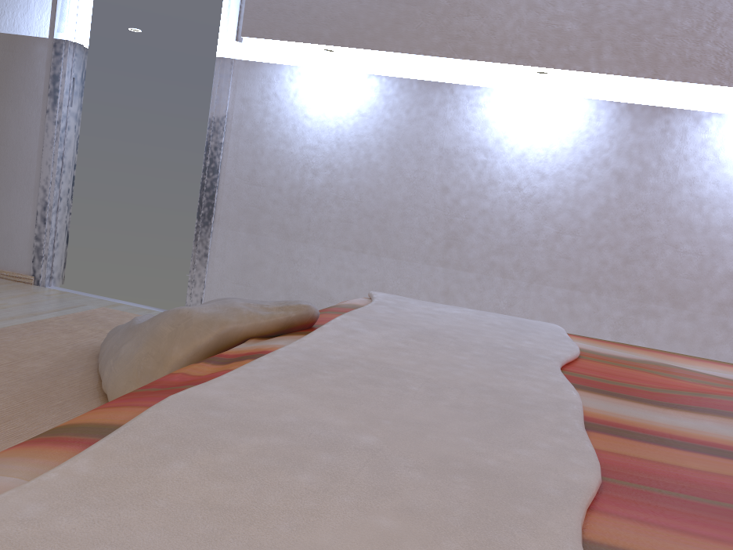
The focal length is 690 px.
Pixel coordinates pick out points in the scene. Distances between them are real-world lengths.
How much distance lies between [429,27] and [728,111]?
1282mm

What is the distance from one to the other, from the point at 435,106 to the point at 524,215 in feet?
2.09

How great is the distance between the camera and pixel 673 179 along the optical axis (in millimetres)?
2947

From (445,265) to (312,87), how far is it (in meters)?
1.05

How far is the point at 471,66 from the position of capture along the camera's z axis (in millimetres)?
3025

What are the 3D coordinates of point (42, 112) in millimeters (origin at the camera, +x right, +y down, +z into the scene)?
(-1718, -862, 3659)

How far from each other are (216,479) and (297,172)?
2821 mm

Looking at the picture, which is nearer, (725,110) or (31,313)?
(725,110)

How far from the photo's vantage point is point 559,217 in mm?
3069

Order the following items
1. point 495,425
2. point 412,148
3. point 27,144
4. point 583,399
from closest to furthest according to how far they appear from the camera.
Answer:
1. point 495,425
2. point 583,399
3. point 412,148
4. point 27,144

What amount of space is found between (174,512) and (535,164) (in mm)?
2767

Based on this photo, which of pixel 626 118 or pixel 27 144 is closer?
pixel 626 118

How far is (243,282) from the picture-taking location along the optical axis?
3459 millimetres

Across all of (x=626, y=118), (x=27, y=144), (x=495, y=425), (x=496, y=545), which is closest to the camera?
(x=496, y=545)

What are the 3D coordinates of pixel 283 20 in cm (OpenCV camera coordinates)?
(-37, -113, 307)

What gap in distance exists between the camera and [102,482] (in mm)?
581

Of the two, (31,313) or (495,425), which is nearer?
(495,425)

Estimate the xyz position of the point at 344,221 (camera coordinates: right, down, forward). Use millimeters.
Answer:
(-103, -256, 3307)

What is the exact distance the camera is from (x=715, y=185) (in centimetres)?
291

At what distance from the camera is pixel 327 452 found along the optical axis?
2.31 ft

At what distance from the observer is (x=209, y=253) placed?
3.49 meters

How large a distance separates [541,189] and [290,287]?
127 cm

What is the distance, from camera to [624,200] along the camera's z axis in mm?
3000
